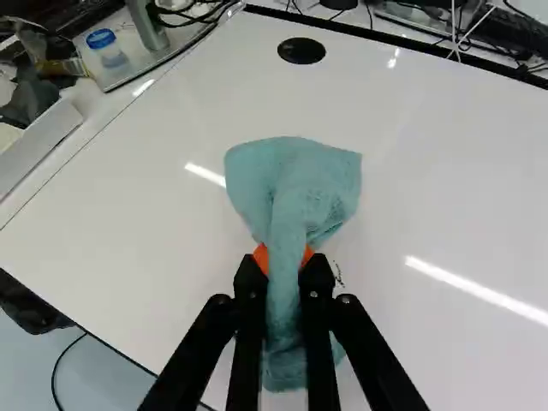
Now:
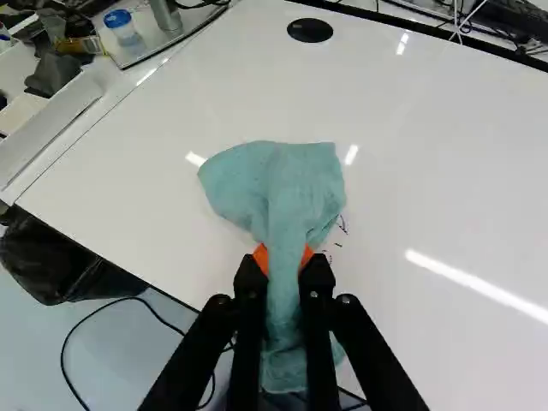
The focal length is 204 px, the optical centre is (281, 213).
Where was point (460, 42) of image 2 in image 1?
[458, 60]
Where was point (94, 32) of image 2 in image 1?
[76, 54]
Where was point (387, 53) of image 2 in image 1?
[383, 70]
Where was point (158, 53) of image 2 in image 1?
[144, 74]
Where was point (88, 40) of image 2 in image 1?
[70, 62]
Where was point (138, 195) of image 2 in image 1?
[114, 243]
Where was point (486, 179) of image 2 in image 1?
[494, 215]
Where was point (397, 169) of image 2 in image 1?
[398, 207]
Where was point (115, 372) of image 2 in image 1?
[107, 399]
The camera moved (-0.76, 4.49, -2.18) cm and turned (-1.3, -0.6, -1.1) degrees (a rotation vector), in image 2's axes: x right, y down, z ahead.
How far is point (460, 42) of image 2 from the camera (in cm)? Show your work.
Match in image 1: (458, 60)
Lens distortion: too large to triangulate
Depth by eye ≈ 39.2 cm
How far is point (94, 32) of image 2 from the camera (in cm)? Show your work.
Match in image 1: (76, 54)
Lens distortion: too large to triangulate
Depth by eye ≈ 40.4 cm
